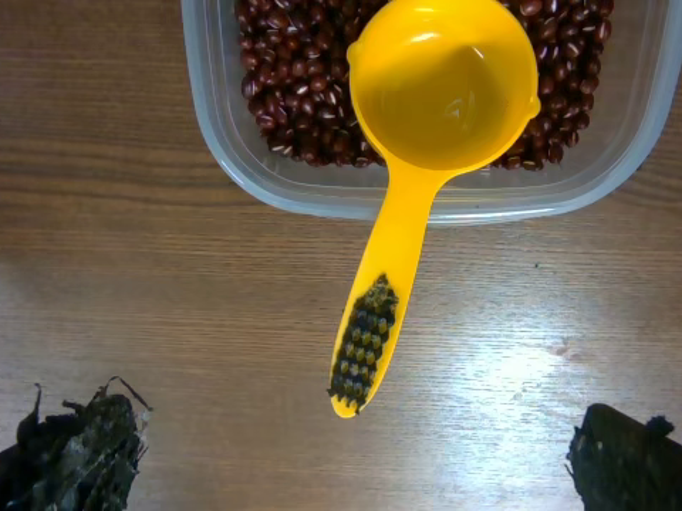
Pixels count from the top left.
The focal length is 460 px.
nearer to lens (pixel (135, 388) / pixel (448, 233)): pixel (448, 233)
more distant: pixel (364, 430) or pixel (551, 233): pixel (364, 430)
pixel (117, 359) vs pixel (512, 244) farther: pixel (117, 359)
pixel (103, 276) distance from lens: 26.2 centimeters
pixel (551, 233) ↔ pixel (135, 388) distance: 26.0 centimeters
